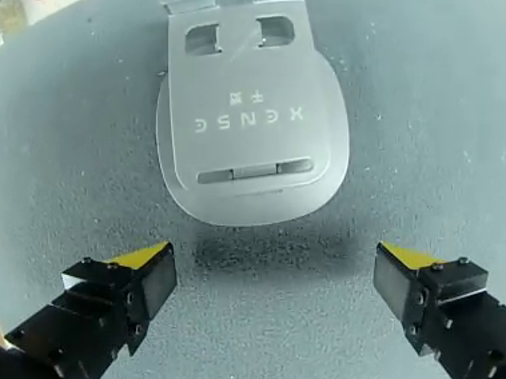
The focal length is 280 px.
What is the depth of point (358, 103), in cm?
12.7
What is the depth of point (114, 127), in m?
0.123
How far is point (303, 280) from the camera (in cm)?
12.0
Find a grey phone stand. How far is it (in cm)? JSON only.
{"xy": [250, 135], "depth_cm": 10.4}
